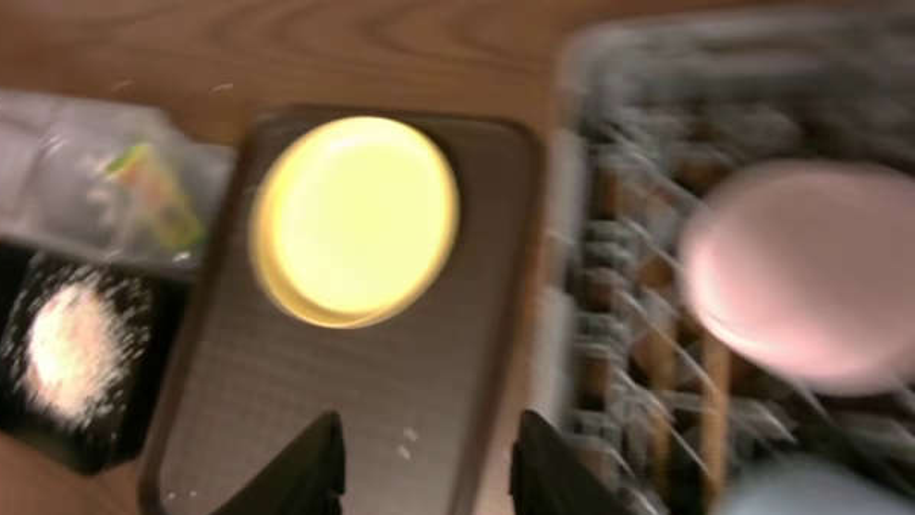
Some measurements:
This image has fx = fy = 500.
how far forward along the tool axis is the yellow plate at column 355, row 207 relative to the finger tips 35.1cm.
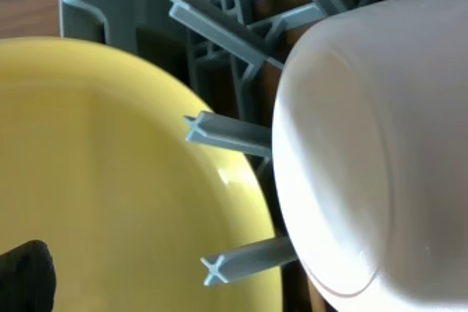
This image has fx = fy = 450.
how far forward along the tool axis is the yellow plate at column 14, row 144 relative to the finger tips 8.8cm.
